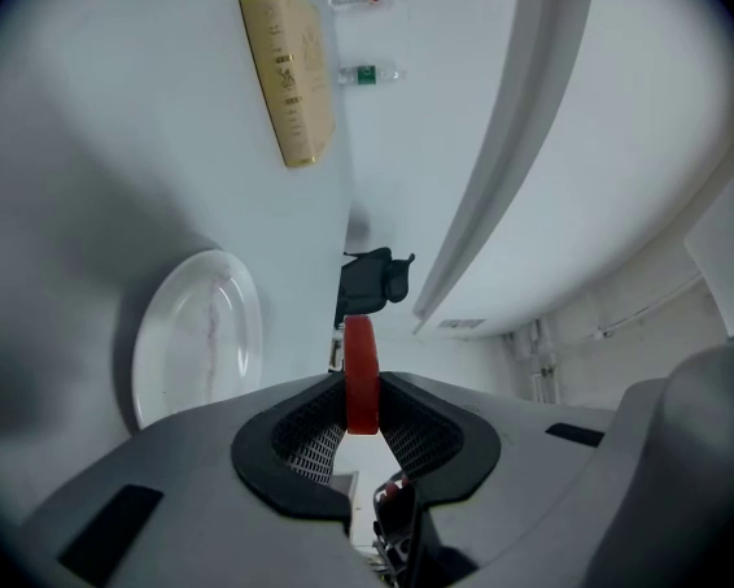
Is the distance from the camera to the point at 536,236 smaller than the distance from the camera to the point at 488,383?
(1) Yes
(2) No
(1)

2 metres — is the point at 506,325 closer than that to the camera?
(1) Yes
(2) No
(2)

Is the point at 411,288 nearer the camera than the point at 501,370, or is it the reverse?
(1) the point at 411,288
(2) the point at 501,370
(1)

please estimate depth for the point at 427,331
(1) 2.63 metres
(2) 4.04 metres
(1)

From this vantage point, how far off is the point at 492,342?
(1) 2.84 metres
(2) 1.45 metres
(1)

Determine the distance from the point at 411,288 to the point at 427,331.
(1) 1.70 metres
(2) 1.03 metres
(2)

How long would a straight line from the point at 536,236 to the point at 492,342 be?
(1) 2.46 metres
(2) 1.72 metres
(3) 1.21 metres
(1)

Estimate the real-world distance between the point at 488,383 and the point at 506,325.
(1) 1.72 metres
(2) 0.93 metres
(2)

